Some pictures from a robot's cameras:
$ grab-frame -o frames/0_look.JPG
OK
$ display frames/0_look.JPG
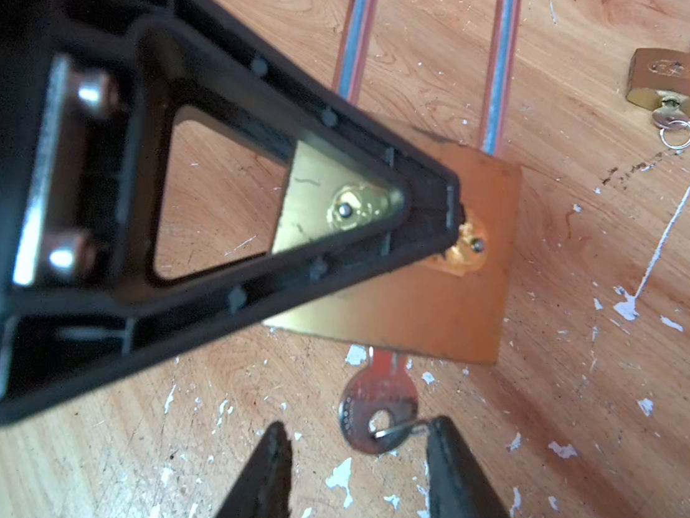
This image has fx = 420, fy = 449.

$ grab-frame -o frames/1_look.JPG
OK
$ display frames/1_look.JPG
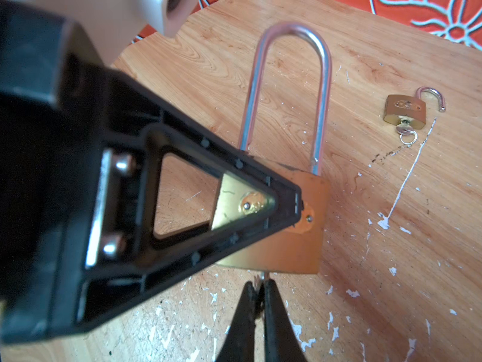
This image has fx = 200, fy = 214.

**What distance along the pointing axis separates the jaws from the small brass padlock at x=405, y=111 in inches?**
8.3

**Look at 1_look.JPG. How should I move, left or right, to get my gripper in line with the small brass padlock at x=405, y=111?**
right

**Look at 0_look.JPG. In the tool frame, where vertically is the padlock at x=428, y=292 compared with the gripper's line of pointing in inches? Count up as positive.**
1.1

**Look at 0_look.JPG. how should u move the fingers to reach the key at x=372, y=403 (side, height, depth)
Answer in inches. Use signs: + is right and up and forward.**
0.2, 0.2, 0.2

